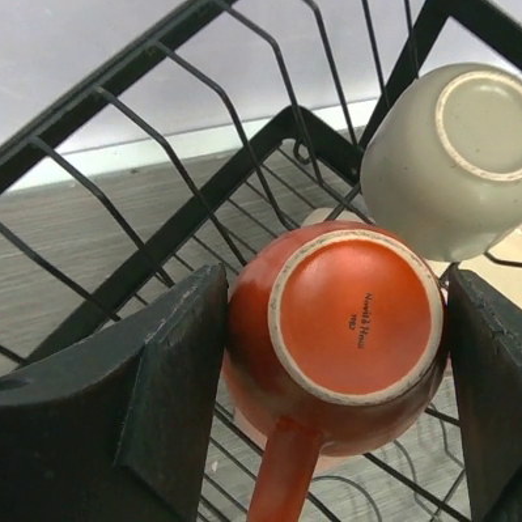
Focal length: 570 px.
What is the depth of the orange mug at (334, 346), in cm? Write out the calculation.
Physical size ≈ 5.2 cm
Edge pixels: (314, 225), (353, 454)
Size in pixels = sqrt((353 - 314)^2 + (454 - 225)^2) = 232 px
Depth = focal length * physical size / size in pixels = 570 * 5.2 / 232 = 12.8 cm
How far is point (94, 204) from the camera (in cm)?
40.1
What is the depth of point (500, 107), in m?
0.188
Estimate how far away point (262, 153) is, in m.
0.404
